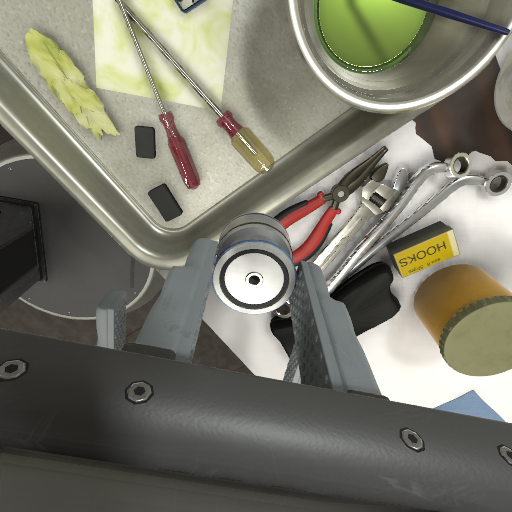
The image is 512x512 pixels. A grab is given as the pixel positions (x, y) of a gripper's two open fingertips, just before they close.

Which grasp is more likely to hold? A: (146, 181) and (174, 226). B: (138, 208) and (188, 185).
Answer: A

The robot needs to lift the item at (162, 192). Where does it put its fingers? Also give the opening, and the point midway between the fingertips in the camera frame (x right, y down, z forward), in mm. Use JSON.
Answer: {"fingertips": [[151, 211], [181, 191]], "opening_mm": 33, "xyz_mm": [-78, -47, 285]}

